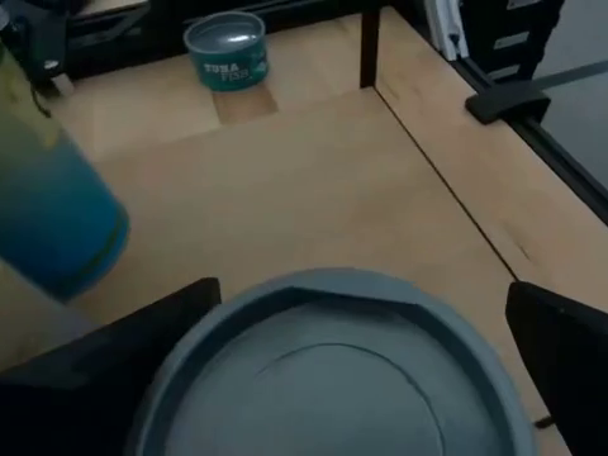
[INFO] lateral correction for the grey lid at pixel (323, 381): left
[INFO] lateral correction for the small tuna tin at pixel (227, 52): left
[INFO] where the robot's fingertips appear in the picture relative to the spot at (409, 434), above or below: above
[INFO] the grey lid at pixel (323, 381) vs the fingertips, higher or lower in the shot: lower
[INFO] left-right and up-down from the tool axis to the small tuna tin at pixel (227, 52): left 9.4 cm and up 7.8 cm
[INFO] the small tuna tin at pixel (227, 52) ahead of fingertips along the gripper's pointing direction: 24.0 cm
